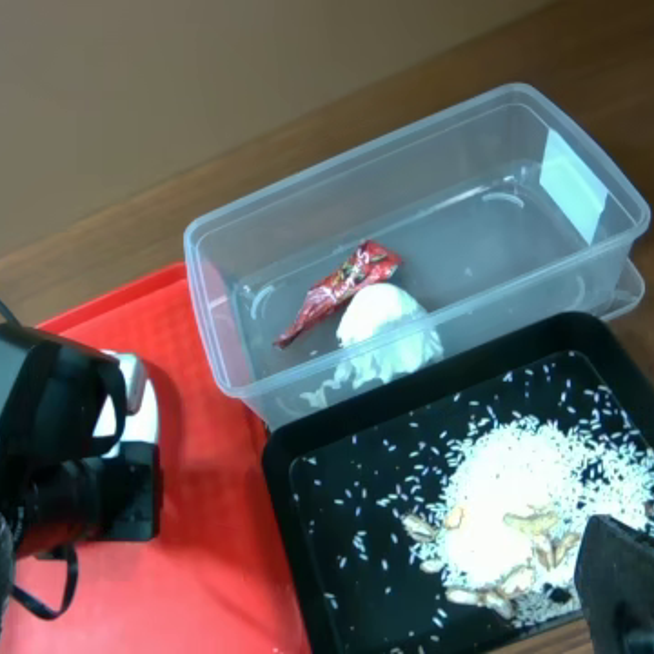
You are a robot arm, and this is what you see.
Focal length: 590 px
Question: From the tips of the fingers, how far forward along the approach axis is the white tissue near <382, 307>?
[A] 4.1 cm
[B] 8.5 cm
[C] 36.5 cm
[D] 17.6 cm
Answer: C

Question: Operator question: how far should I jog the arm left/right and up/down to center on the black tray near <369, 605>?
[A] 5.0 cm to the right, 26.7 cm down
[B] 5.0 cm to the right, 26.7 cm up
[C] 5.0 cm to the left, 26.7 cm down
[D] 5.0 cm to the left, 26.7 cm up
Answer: A

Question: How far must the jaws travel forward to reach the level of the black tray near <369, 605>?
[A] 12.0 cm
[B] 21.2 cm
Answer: B

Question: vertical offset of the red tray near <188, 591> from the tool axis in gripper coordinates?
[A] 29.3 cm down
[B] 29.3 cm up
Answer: A

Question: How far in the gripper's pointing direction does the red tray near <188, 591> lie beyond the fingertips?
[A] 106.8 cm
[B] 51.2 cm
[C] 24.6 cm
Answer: C

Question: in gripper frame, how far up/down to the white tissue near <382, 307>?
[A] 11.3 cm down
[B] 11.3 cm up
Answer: A

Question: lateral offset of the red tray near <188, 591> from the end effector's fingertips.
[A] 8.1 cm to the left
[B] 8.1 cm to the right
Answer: A

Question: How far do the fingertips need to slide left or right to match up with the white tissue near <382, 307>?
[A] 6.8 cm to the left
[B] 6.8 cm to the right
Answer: B

